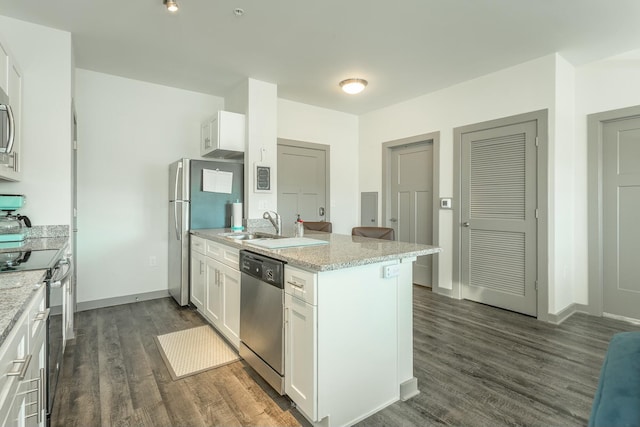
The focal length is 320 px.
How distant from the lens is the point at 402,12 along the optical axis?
2.48 m

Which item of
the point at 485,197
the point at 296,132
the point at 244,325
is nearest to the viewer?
the point at 244,325

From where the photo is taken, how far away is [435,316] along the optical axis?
3.33 metres

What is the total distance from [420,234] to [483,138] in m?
1.48

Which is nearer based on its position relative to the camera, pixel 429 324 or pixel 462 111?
pixel 429 324

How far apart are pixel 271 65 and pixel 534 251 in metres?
3.34

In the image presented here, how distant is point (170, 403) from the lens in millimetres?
1877

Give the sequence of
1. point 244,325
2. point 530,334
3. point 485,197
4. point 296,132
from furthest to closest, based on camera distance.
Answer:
point 296,132 > point 485,197 > point 530,334 > point 244,325

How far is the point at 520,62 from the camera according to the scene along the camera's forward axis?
3342 millimetres

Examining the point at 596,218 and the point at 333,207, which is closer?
the point at 596,218

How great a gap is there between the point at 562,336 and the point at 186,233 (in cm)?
375

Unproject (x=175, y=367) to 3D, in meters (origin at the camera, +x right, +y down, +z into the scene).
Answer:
(-1.02, 1.09, 2.27)

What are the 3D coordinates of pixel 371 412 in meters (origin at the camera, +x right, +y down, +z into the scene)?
(0.29, 1.11, 1.79)

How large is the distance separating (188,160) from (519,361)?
3479 mm

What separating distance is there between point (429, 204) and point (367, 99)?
170 centimetres

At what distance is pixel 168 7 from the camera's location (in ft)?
7.65

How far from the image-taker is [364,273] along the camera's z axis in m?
1.77

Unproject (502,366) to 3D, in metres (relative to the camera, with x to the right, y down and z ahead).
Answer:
(1.31, 1.09, 2.30)

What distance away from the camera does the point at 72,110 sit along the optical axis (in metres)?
2.85

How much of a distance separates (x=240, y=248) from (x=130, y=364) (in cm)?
115

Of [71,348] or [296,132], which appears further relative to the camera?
[296,132]

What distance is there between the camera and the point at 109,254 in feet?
11.9

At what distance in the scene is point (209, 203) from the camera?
11.8 feet
